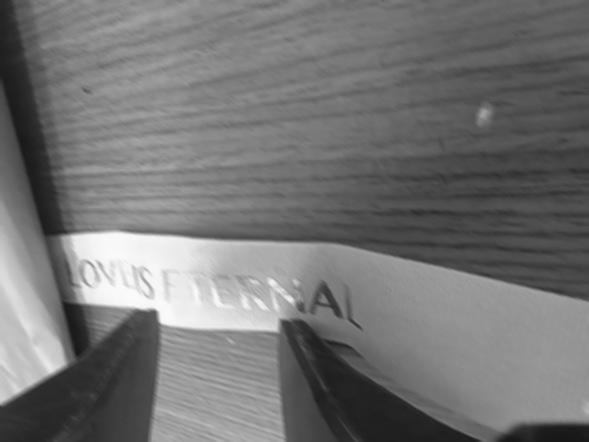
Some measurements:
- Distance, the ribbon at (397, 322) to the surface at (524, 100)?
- 5.1 centimeters
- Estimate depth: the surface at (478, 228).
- 11.5 centimeters
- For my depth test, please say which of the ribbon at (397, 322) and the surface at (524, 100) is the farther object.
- the ribbon at (397, 322)
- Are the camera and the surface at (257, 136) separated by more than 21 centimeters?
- no
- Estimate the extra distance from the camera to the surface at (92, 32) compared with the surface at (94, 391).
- 6.5 centimeters
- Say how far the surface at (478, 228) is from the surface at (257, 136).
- 5.1 centimeters
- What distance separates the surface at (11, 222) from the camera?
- 17.5 centimeters
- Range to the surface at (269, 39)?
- 12.6 centimeters
